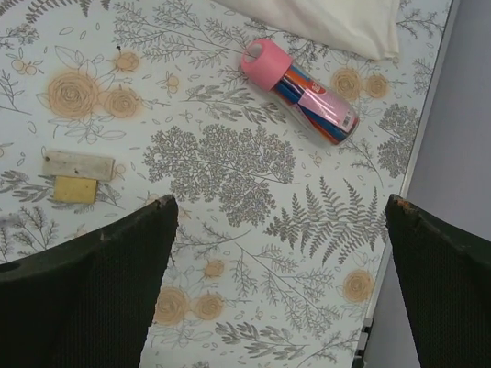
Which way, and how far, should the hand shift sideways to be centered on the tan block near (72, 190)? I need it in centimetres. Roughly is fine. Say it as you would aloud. Eighteen centimetres to the left.
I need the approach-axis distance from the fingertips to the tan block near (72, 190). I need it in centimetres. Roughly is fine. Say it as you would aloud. Ten centimetres.
